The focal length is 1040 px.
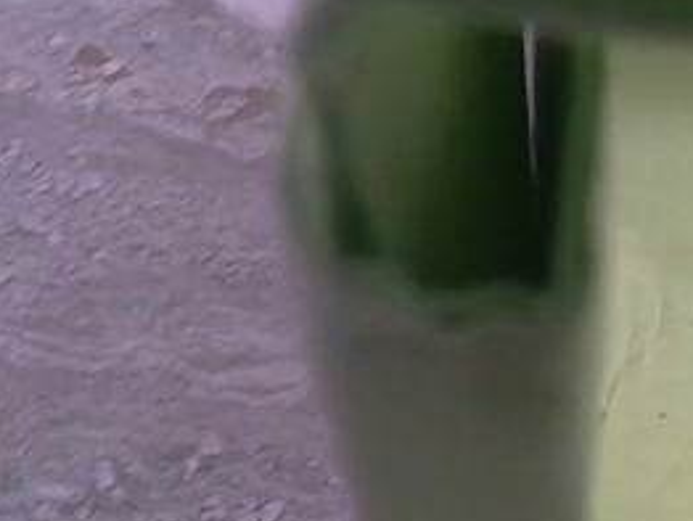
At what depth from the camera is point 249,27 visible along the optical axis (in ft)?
0.621

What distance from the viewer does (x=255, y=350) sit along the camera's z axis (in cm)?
15.7

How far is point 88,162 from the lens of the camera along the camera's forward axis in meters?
0.170

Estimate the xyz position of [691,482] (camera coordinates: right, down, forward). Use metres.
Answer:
(0.030, 0.019, 0.086)

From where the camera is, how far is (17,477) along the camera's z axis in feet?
0.469

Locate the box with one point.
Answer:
[461, 482]

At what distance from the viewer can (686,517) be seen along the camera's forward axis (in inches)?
3.52

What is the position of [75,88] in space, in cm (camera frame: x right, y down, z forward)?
(-4.3, -2.8, 17.7)

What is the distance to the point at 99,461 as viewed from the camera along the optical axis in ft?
0.476

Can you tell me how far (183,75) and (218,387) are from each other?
0.058 m

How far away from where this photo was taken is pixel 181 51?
184 mm

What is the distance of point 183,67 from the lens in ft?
0.598

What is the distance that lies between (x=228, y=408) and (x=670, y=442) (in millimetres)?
81
